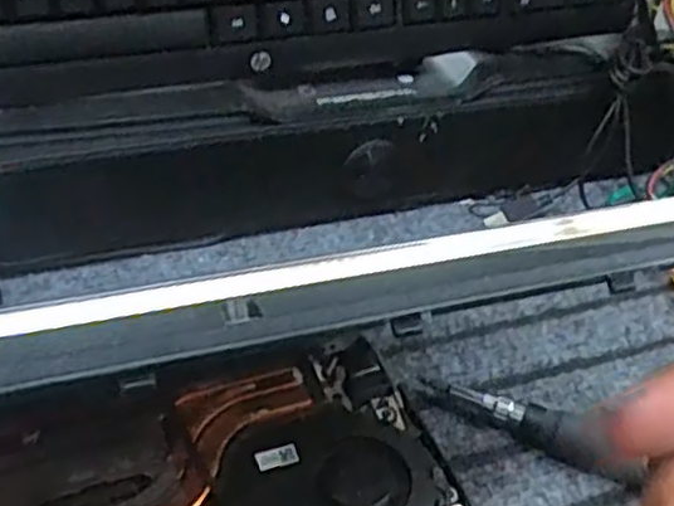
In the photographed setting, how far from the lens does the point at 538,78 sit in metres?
0.477

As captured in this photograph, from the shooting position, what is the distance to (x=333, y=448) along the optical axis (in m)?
0.335

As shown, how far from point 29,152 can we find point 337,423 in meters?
0.194

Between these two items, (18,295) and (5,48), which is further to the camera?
(18,295)

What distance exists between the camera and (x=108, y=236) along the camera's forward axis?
1.443 ft

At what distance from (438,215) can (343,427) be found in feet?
0.615

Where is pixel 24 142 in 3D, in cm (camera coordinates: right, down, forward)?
(-14.7, -5.2, 39.3)

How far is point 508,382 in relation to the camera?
1.300 ft

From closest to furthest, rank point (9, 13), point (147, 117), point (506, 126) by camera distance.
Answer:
point (9, 13) → point (147, 117) → point (506, 126)

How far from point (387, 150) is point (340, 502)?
7.88 inches

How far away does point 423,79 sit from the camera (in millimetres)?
461

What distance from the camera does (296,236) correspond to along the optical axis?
1.537ft

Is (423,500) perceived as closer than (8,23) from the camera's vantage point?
Yes

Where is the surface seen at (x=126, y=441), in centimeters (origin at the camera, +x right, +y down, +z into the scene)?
(-8.3, 7.4, 32.8)

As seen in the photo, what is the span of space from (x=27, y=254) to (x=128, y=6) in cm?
13.6

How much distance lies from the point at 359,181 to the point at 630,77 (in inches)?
6.24

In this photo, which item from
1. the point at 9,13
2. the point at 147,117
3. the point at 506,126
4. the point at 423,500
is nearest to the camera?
the point at 423,500

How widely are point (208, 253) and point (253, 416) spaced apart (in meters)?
0.133

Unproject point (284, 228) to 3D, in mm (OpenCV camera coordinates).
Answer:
(-29, -14, 470)

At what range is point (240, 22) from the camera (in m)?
0.403

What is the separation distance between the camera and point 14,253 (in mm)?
422

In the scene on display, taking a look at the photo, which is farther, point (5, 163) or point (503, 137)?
point (503, 137)

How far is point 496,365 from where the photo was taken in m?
0.405
